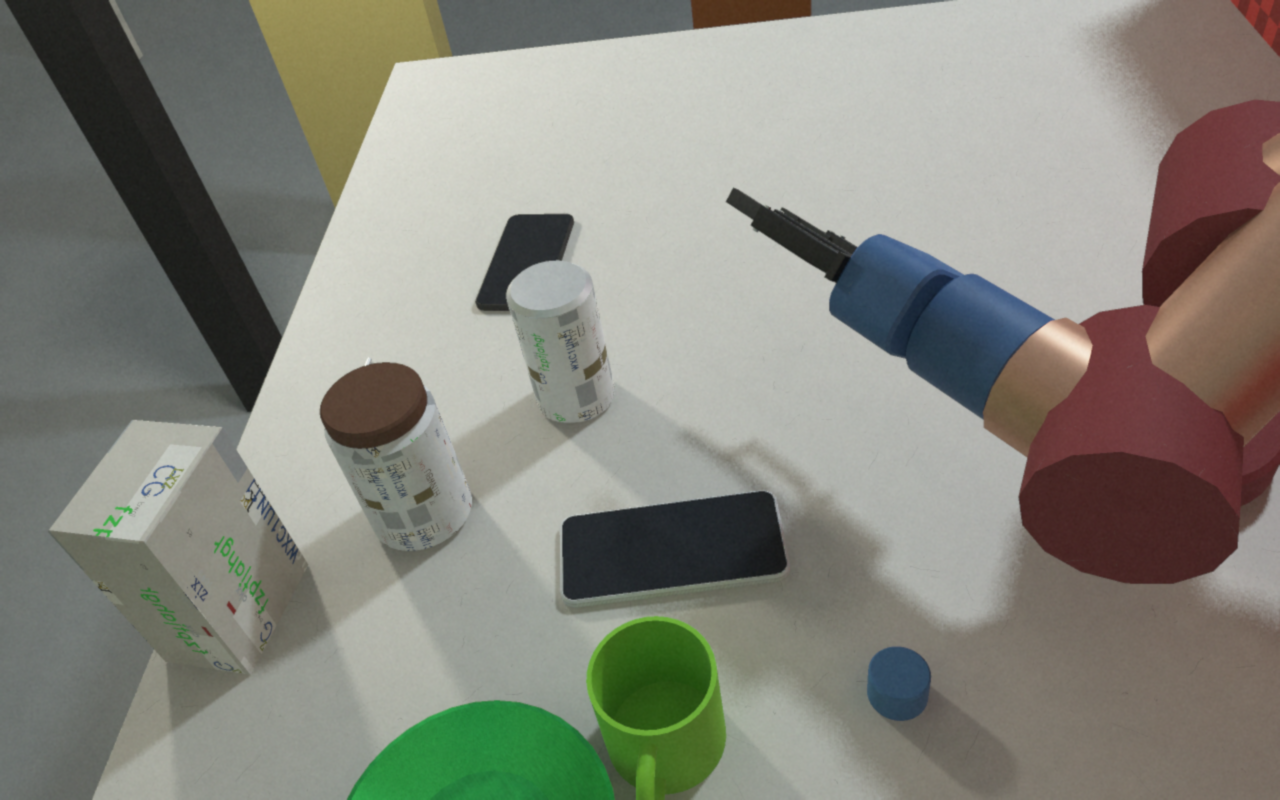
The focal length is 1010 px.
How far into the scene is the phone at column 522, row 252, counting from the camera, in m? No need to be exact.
0.98 meters.
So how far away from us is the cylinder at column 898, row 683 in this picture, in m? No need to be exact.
0.60 meters.
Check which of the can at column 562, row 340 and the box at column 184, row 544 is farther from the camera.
The can.
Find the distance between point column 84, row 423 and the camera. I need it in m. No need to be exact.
2.22 meters.
